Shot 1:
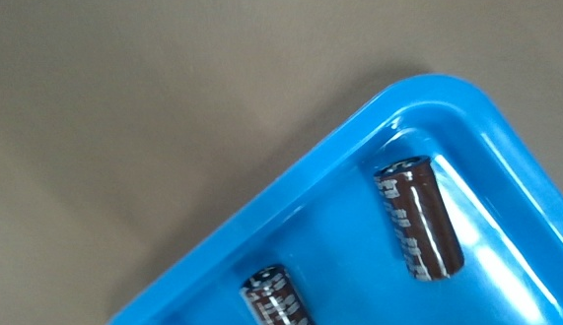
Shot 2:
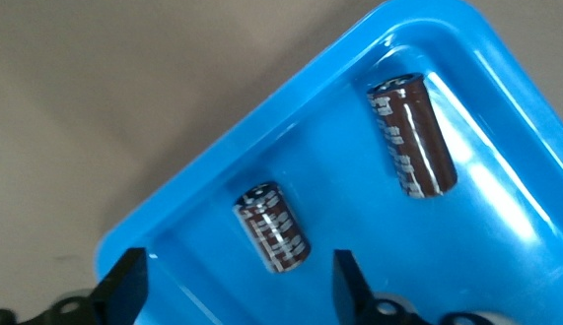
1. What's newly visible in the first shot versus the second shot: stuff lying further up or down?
up
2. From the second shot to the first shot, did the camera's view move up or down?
up
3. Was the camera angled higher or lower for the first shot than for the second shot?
higher
